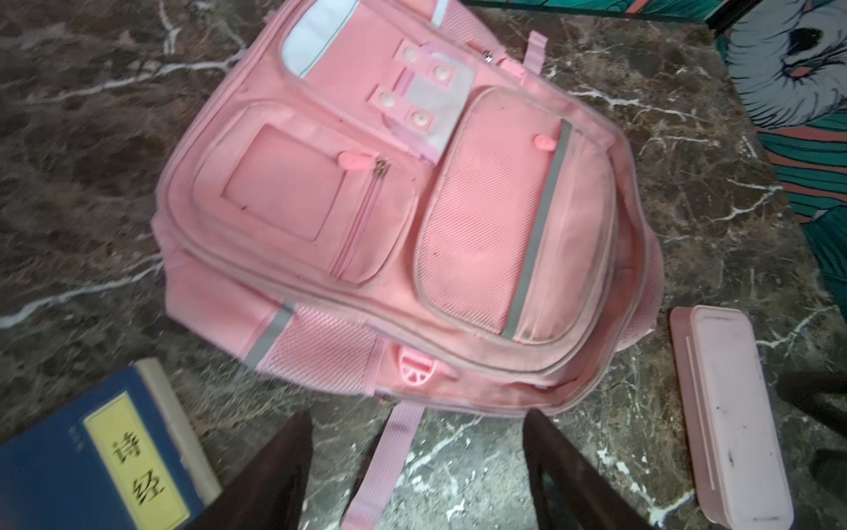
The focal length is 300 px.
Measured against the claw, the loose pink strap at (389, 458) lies left.
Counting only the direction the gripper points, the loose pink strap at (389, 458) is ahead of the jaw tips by 4 in.
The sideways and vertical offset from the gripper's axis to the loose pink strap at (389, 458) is 1 in left and 6 in down.
